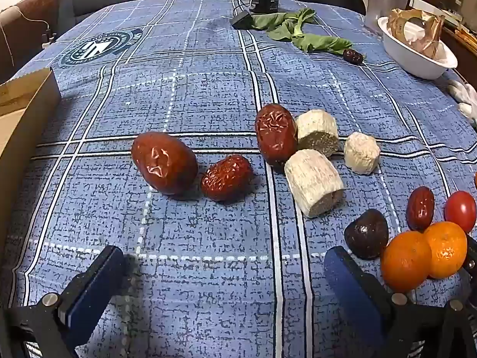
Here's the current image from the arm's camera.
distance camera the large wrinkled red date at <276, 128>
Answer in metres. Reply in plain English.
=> About 0.14 m from the camera.
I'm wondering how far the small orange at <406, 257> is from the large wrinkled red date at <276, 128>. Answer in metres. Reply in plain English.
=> approx 0.10 m
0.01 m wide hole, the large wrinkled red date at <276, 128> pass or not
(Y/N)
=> N
